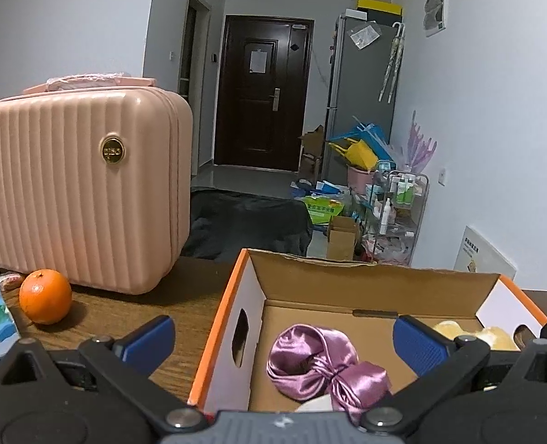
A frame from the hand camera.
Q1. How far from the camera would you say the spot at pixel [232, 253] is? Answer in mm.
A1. Looks like 1195 millimetres.

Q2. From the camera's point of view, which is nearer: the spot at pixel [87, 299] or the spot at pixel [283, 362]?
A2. The spot at pixel [283, 362], by the look of it.

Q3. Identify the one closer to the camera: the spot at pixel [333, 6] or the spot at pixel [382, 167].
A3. The closer one is the spot at pixel [382, 167].

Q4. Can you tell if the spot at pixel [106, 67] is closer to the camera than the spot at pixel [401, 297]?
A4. No.

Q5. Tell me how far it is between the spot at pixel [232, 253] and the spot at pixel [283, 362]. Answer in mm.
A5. The distance is about 947 millimetres.

